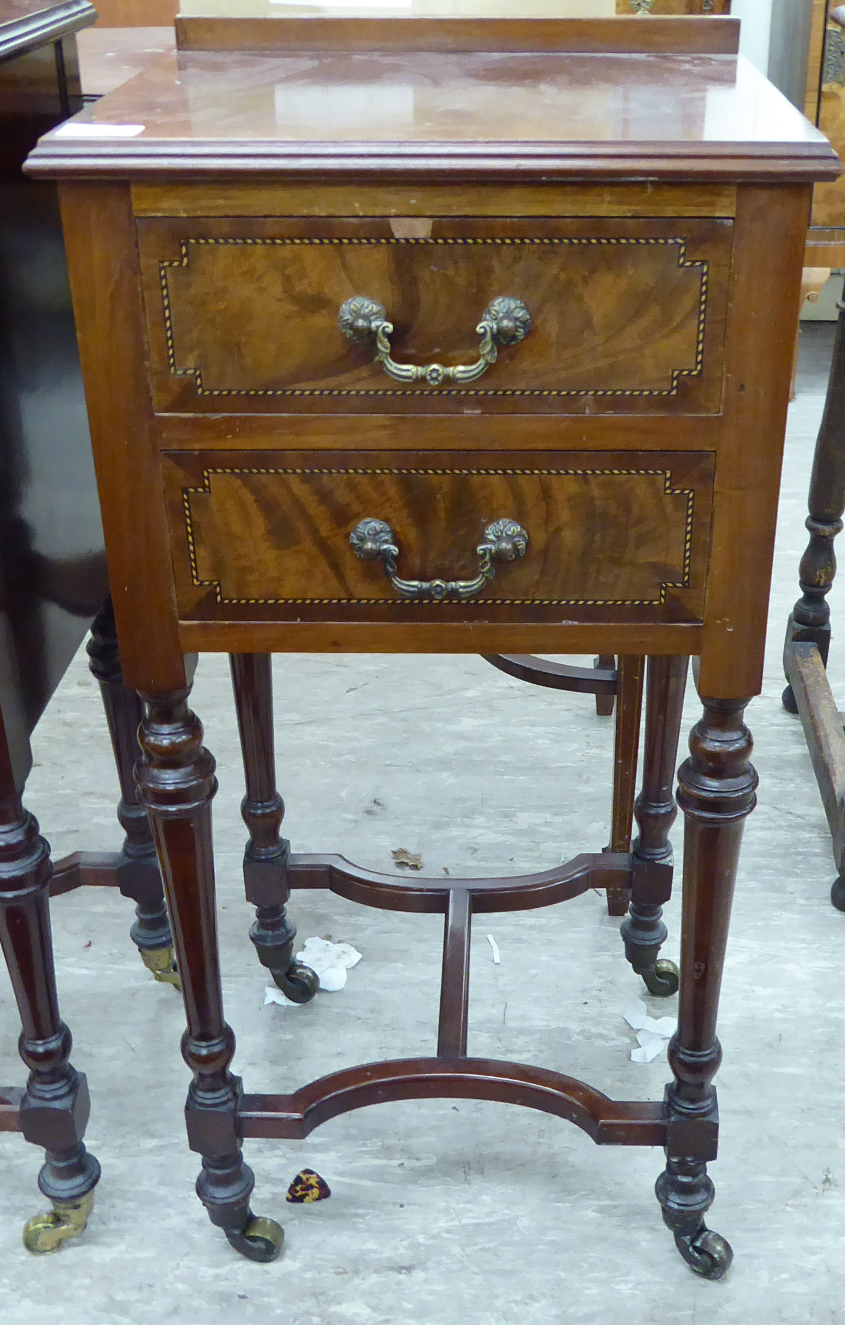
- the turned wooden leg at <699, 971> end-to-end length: 14.5 in.
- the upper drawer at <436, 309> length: 12.6 in.
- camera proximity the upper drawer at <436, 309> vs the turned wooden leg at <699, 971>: The upper drawer.
